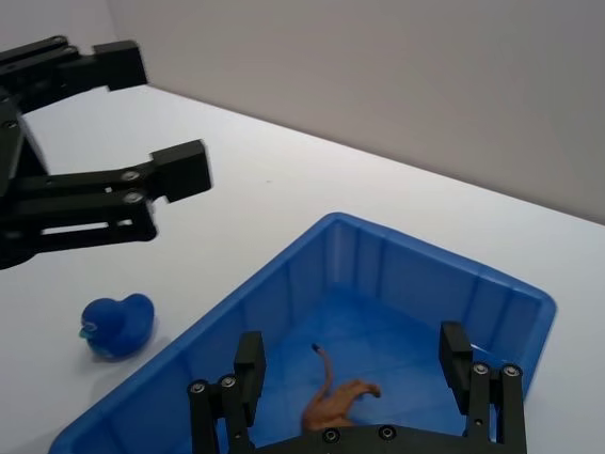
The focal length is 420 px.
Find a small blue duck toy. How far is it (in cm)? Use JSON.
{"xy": [118, 328], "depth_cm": 29.7}
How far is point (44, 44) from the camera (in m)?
0.176
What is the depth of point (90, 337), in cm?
28.9
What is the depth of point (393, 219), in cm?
45.8
